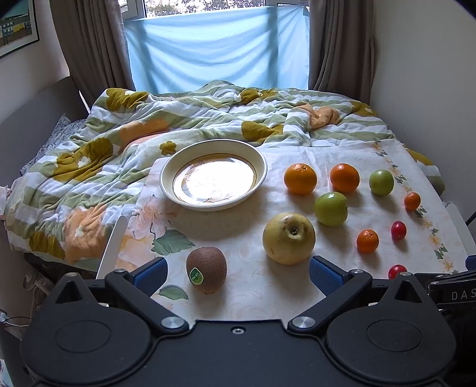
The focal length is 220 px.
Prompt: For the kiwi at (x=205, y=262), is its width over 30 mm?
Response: Yes.

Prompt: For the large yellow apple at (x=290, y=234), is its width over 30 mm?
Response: Yes.

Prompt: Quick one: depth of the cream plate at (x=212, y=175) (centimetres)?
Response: 42.3 cm.

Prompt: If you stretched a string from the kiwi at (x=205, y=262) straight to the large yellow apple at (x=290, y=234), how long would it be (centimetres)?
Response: 10.9 cm.

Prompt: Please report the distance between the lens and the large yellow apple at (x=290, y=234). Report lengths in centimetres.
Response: 26.7 cm.

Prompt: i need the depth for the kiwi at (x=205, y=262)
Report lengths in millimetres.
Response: 263 mm.

